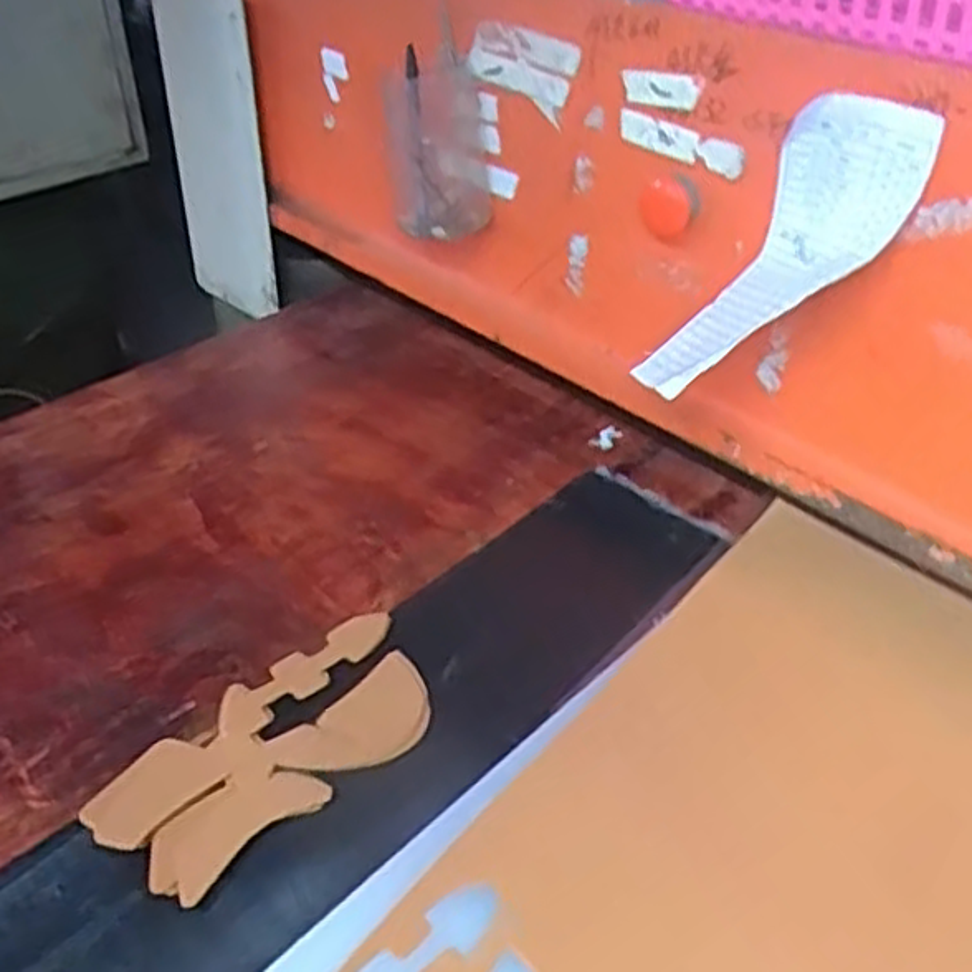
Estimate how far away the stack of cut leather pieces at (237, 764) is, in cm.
59.8
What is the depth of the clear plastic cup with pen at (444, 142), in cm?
76.7
